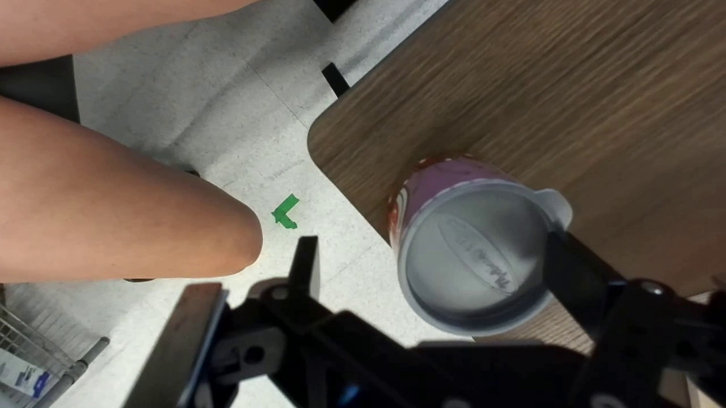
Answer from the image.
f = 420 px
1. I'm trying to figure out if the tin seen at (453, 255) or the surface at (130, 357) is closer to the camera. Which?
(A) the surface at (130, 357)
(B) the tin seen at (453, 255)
B
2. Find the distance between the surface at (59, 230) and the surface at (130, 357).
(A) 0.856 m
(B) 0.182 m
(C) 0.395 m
A
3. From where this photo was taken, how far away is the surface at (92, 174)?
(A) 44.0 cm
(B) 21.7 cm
A
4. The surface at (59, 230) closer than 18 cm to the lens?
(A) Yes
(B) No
B
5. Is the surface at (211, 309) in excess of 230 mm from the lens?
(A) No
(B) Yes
A
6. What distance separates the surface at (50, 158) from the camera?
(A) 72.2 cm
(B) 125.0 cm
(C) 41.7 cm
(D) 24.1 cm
C
